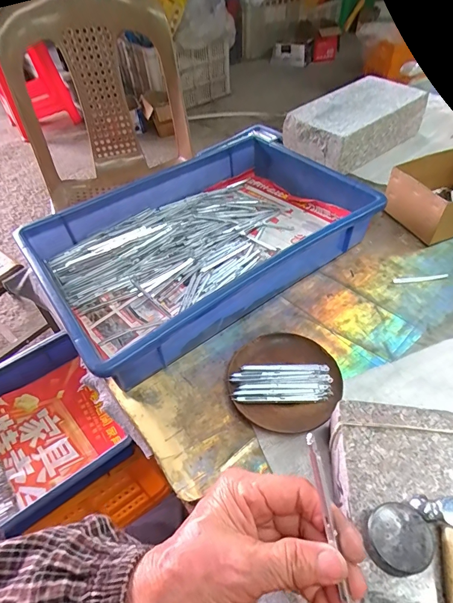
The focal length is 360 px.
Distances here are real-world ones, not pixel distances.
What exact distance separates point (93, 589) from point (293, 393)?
230 millimetres

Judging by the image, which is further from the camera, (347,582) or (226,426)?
(226,426)

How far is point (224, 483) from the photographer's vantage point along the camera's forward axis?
222 millimetres

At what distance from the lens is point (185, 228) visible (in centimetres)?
54.1

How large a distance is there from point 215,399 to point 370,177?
0.490m

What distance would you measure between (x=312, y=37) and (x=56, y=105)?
5.388 ft

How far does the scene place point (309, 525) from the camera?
0.702ft

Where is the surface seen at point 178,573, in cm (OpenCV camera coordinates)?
(-2.5, 14.2, 18.8)

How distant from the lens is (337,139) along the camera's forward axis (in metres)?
0.598

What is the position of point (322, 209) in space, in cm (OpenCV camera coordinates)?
(15.2, -14.5, 57.2)

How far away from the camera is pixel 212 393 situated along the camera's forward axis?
0.394 meters

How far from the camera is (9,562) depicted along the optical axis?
226 millimetres

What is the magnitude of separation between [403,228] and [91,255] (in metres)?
0.464

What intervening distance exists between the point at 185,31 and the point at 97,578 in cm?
215.9

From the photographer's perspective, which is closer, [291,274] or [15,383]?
[291,274]

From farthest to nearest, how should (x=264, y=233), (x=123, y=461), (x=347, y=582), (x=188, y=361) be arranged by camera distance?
(x=123, y=461) → (x=264, y=233) → (x=188, y=361) → (x=347, y=582)

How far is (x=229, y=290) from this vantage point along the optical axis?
392mm

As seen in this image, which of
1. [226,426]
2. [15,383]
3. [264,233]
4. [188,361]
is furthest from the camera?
[15,383]

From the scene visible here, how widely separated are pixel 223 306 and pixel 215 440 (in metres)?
0.141

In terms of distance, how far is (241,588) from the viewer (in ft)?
0.594

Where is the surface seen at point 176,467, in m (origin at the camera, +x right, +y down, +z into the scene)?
(-0.047, 0.157, 0.341)

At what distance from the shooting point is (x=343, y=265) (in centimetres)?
50.9

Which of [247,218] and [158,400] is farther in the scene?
[247,218]
